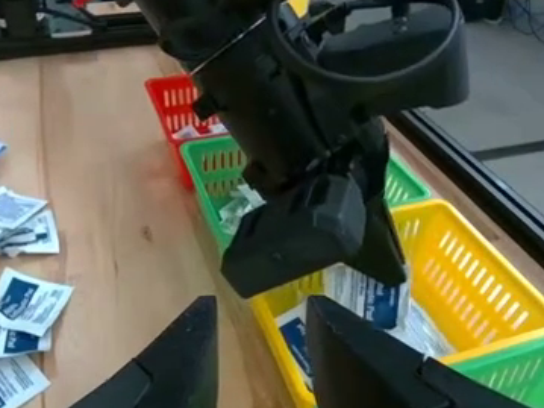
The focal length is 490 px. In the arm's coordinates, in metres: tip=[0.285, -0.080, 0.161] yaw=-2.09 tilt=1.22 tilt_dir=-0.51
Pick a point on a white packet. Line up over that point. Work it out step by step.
White packet: at (8, 379)
Spot straight below the gripper: below the picture
Gap right in the picture ≈ -0.142 m
Gap up in the picture ≈ 0.092 m
Picture right, in the arm's axes = (cos(yaw), sin(yaw)) = (cos(-2.09), sin(-2.09)) = (-0.496, -0.868)
Picture up, in the arm's axes = (-sin(yaw), cos(yaw)) = (0.868, -0.496)
Move = gap right * picture right + gap up * picture up = -0.142 * (-0.496, -0.868) + 0.092 * (0.868, -0.496) = (0.150, 0.078) m
Goal = tip + move = (0.285, -0.080) + (0.150, 0.078) = (0.435, -0.002) m
Length of the move = sqrt(0.150^2 + 0.078^2) = 0.169 m
Already lined up (within 0.02 m)? 0.169 >= 0.02, so no
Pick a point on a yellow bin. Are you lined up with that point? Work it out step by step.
Yellow bin: at (490, 310)
Spot straight below the gripper: below the picture
Gap right in the picture ≈ 0.147 m
Gap up in the picture ≈ 0.126 m
Picture right, in the arm's axes = (cos(yaw), sin(yaw)) = (cos(-2.09), sin(-2.09)) = (-0.496, -0.868)
Picture up, in the arm's axes = (-sin(yaw), cos(yaw)) = (0.868, -0.496)
Move = gap right * picture right + gap up * picture up = 0.147 * (-0.496, -0.868) + 0.126 * (0.868, -0.496) = (0.036, -0.190) m
Goal = tip + move = (0.285, -0.080) + (0.036, -0.190) = (0.321, -0.270) m
Length of the move = sqrt(0.036^2 + (-0.190)^2) = 0.193 m
Lined up (within 0.02 m)? 0.193 >= 0.02, so no
